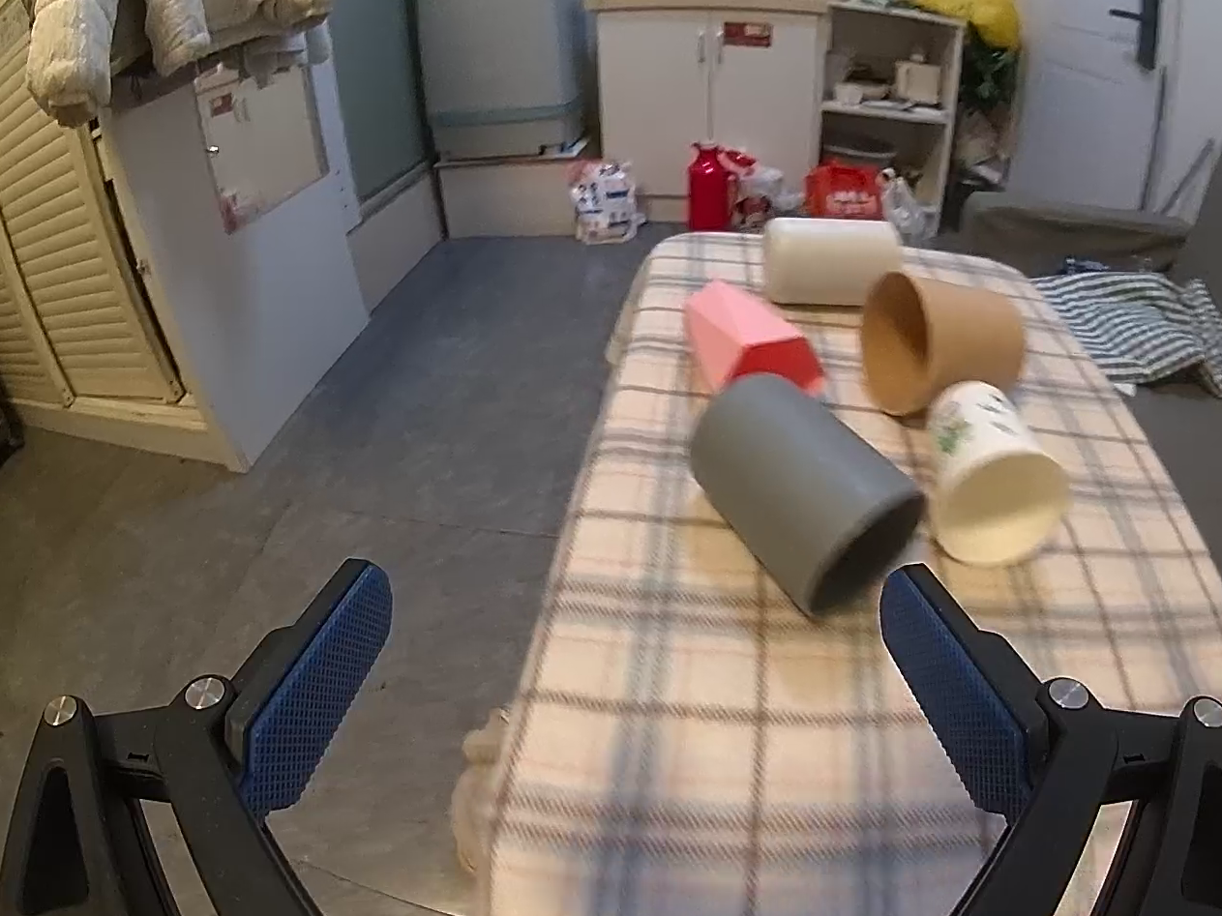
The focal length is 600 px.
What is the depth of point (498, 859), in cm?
16.4
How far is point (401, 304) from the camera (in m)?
1.634
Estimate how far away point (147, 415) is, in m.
1.060
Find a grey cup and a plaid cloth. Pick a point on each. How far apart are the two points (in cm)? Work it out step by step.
Grey cup: at (814, 501), depth ≈ 22.3 cm
Plaid cloth: at (729, 798), depth ≈ 18.3 cm
Gap across the image ≈ 11.4 cm
Depth gap = 22.3 − 18.3 = 4.0 cm
Straight-line distance = √(gap across the image² + depth gap²) = √(11.4² + 4.0²) = 12.1 cm
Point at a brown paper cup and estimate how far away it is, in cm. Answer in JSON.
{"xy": [943, 317], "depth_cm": 30.7}
